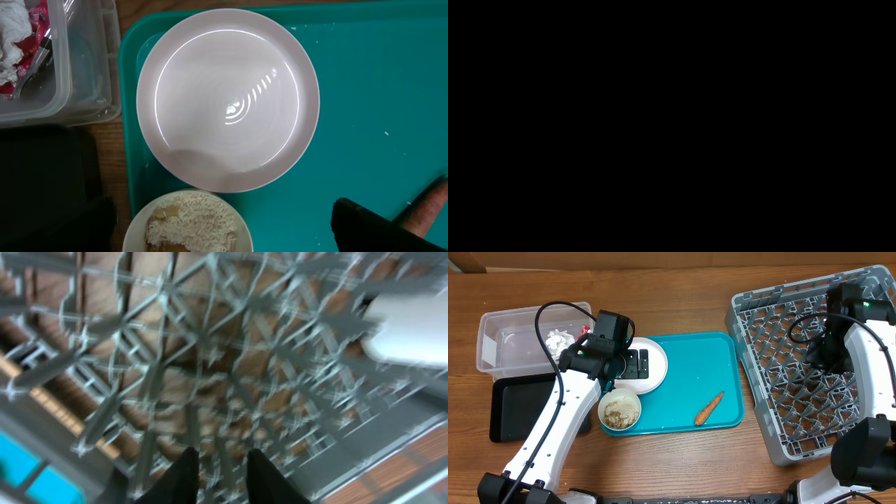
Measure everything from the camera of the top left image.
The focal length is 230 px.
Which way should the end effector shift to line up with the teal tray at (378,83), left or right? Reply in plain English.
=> To reach the teal tray at (378,83), the hand has to go right.
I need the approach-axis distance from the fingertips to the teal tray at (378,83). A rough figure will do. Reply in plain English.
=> To be level with the teal tray at (378,83), the gripper must still advance 0.18 m.
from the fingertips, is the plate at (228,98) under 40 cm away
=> yes
